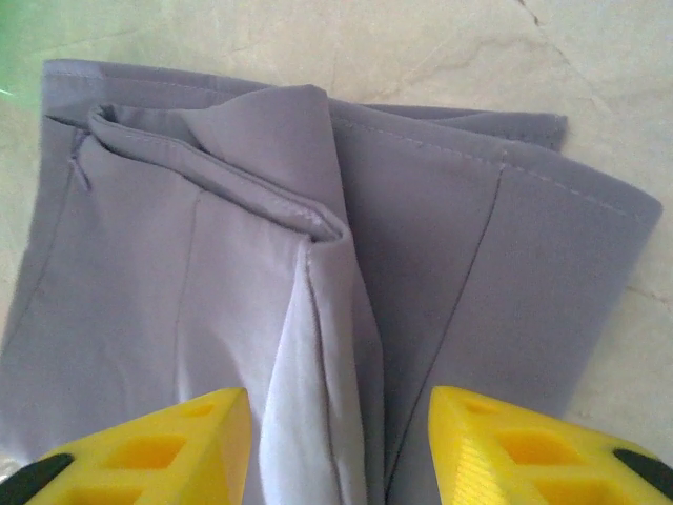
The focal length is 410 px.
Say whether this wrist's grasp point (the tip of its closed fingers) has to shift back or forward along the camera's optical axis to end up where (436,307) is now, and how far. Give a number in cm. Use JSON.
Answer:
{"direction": "forward", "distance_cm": 3.1}

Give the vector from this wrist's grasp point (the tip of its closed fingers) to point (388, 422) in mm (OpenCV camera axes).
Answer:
(17, 18, 38)

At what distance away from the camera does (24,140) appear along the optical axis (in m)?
0.262

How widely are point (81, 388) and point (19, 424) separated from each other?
0.142 ft

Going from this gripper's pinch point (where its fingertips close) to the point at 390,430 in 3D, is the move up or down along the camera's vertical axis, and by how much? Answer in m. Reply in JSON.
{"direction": "down", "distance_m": 0.021}

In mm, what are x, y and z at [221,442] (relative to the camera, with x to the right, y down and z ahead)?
(-19, 32, 70)

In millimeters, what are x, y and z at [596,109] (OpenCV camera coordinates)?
(70, -38, 108)

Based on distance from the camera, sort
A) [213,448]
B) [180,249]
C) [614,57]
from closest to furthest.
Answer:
[213,448] → [614,57] → [180,249]

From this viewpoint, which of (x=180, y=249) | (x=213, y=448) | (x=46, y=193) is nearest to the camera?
(x=213, y=448)

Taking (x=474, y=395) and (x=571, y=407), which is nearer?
(x=474, y=395)

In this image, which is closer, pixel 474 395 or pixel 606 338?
pixel 474 395

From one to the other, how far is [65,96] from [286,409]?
0.581 feet

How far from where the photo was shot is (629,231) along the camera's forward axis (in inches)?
4.08

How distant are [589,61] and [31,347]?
0.252 meters

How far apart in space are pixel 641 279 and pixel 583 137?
0.040 metres

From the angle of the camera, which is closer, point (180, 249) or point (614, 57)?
point (614, 57)

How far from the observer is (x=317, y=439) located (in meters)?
0.109

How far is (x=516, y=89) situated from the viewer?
0.118 meters

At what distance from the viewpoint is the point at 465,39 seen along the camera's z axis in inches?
4.91

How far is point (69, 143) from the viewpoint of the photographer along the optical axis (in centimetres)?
18.7

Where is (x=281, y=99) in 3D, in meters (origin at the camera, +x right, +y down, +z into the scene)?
(-0.015, -0.047, 0.124)

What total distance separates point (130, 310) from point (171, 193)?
2.23 inches

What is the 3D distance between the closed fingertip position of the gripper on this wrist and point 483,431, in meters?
0.034

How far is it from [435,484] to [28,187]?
285mm

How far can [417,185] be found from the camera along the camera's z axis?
125mm

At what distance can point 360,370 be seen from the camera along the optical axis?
12.2cm

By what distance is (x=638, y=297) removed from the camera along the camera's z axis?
0.105m
